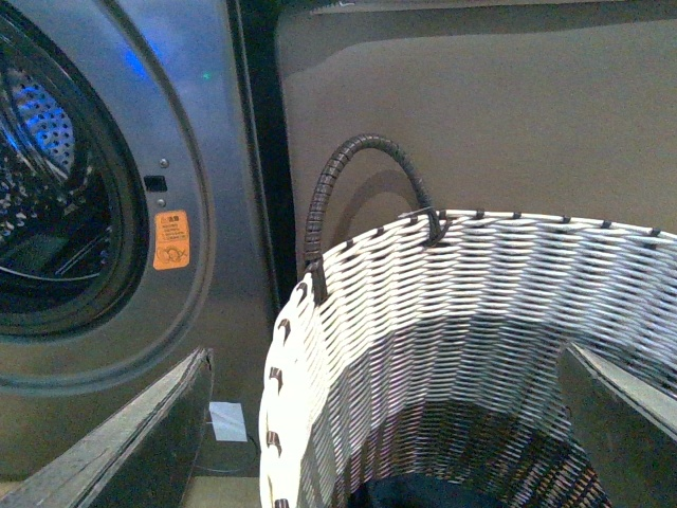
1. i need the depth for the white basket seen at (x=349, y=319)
Approx. 37.6 cm
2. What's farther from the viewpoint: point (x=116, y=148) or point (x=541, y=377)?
Point (x=541, y=377)
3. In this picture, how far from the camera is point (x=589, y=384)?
Approx. 8.7 cm
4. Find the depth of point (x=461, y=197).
Approx. 40.3 cm
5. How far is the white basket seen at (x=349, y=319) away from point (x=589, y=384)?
Approx. 29.4 cm
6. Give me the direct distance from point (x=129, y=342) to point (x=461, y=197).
Approx. 40.8 cm
